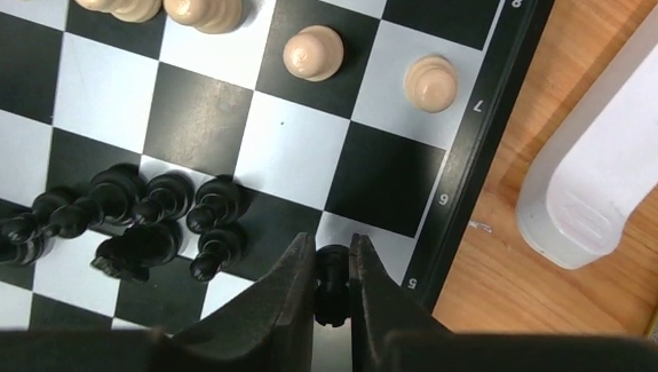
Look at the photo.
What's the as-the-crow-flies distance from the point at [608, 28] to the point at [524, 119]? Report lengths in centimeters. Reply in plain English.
A string stretched from the point at [608, 28] to the point at [524, 119] would measure 3.8 cm.
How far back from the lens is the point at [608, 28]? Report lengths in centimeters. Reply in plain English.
The point at [608, 28] is at a depth of 15.1 cm.
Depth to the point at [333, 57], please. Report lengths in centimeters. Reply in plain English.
The z-distance from the camera to the point at [333, 57] is 13.5 cm.
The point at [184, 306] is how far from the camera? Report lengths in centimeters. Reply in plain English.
The camera is separated from the point at [184, 306] by 18.1 cm.
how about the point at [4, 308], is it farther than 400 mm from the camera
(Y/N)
N
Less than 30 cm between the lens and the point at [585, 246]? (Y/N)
Y
